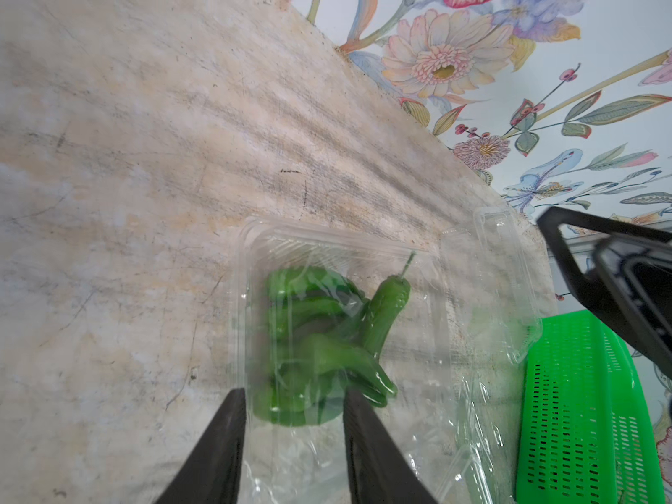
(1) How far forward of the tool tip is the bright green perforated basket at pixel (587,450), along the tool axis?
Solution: 5.1 inches ahead.
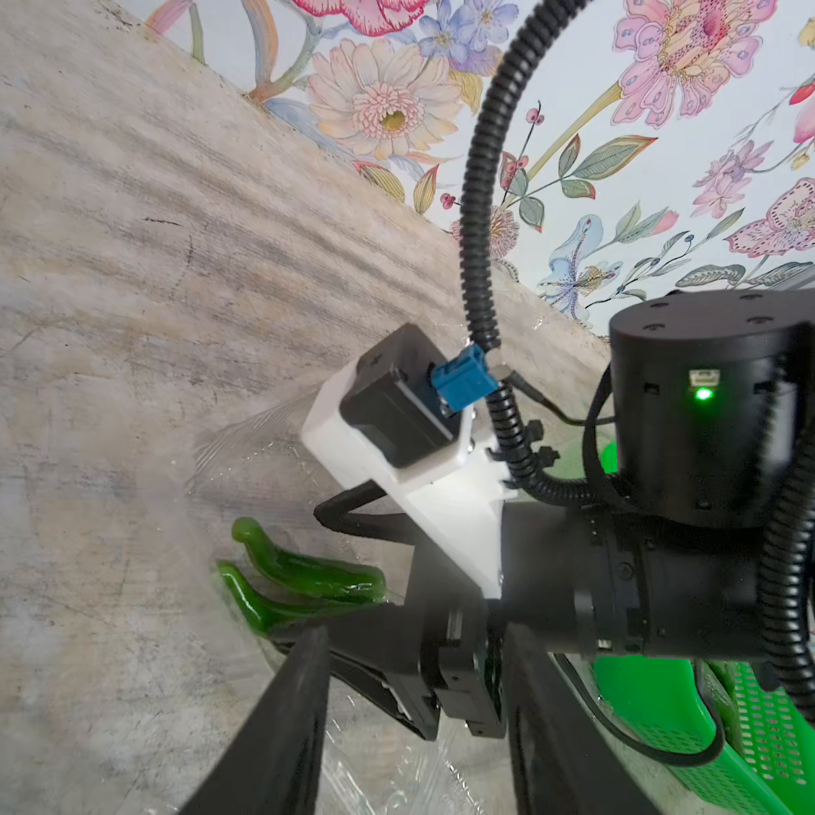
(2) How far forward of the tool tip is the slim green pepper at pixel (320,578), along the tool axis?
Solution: 4.0 inches ahead.
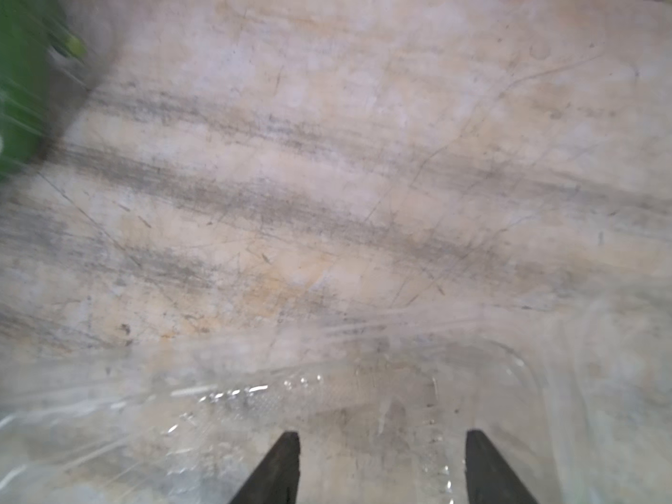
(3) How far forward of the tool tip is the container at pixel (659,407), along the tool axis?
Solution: 0.9 inches ahead.
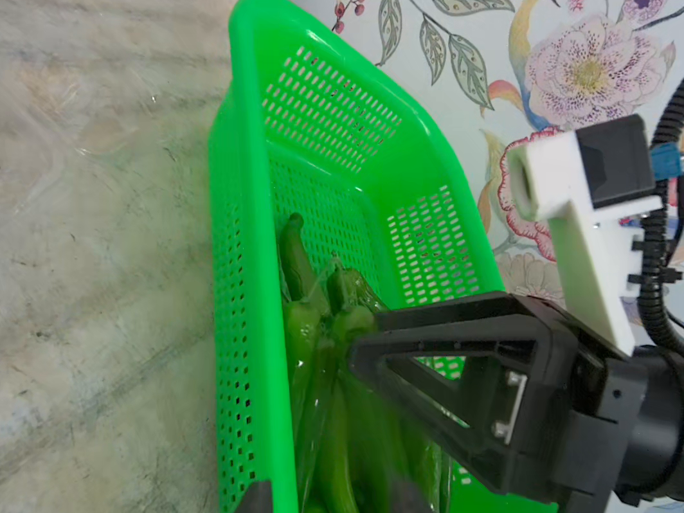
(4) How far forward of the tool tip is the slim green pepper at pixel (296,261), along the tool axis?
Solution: 8.0 inches ahead.
